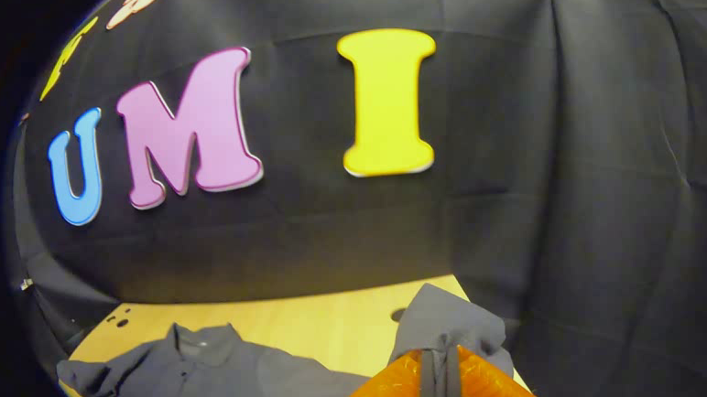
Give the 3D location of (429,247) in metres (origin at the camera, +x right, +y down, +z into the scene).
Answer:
(0.167, 0.123, 0.624)

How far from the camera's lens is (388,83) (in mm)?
490

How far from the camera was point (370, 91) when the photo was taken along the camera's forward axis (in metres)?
0.494

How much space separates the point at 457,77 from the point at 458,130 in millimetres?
119

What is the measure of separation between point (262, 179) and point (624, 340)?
0.776m

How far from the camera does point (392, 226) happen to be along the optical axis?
1.971 ft

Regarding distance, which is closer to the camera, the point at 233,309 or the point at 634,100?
the point at 634,100

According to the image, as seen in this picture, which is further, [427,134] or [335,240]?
[335,240]

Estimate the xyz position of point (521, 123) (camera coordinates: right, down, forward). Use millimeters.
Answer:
(327, -184, 508)

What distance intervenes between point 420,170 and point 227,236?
43.6 cm

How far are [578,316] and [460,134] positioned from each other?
489 mm

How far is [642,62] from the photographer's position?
0.266 meters

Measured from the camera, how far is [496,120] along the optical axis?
511mm

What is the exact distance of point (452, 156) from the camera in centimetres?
54.2

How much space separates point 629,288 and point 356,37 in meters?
0.714

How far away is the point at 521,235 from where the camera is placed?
0.569 meters

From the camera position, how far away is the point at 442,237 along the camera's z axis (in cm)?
61.4

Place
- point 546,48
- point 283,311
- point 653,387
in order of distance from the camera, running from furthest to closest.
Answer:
point 283,311
point 546,48
point 653,387

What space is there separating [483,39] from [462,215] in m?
0.425

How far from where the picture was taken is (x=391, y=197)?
1.882ft

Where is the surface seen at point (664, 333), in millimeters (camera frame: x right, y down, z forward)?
(491, 250, 221)

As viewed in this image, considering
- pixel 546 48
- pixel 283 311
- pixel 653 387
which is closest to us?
pixel 653 387

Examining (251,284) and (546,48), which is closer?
(546,48)
